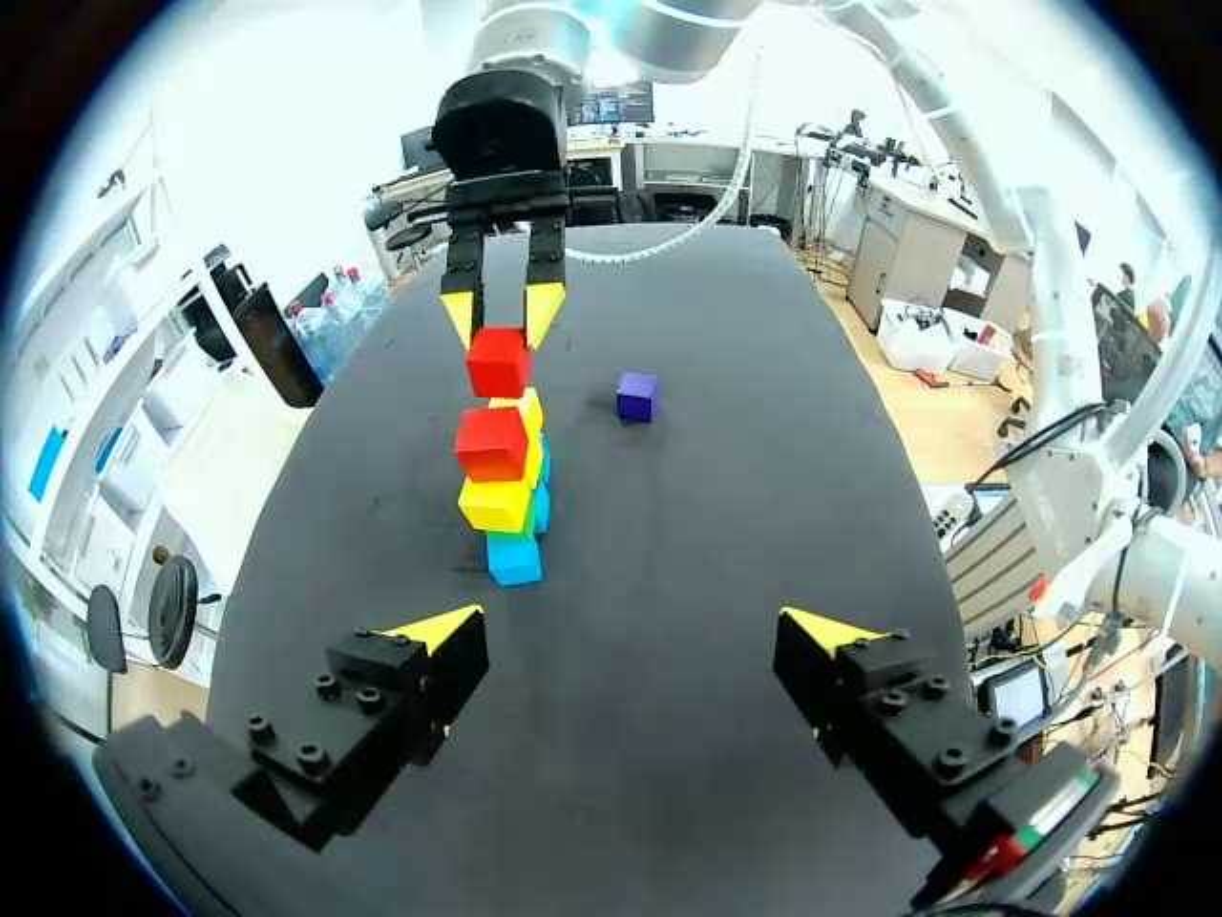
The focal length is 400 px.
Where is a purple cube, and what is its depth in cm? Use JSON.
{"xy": [638, 386], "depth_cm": 34.1}
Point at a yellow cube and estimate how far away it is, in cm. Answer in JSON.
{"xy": [493, 507], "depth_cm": 20.6}
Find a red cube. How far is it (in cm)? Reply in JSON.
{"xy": [499, 358], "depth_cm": 20.1}
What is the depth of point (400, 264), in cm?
220.7
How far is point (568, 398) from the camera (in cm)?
38.1
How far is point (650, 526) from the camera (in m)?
0.295
